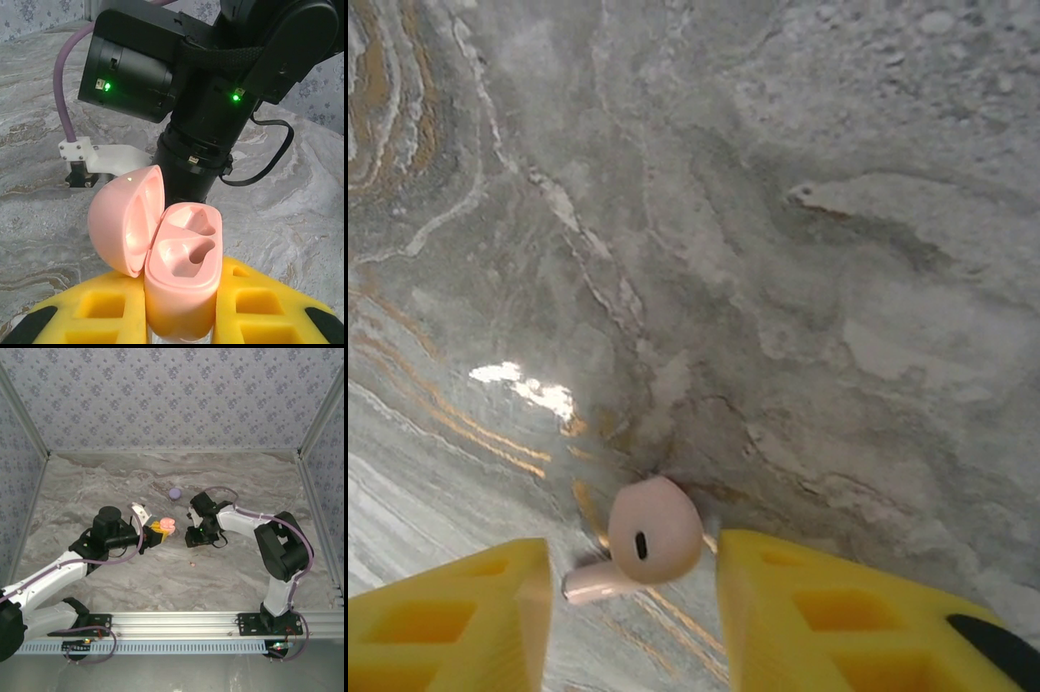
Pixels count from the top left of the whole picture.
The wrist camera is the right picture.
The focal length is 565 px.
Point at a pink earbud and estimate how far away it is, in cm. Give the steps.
Location: (653, 532)
Edge pixels: (614, 504), (641, 585)
Span in the image = sqrt((641 - 614)^2 + (585 - 504)^2) = 85 px
Physical span: about 1.3 cm
Depth = focal length * physical span / span in the image = 565 * 1.3 / 85 = 8.6 cm
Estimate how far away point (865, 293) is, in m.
0.076
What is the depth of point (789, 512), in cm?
8.9
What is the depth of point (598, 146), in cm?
8.1
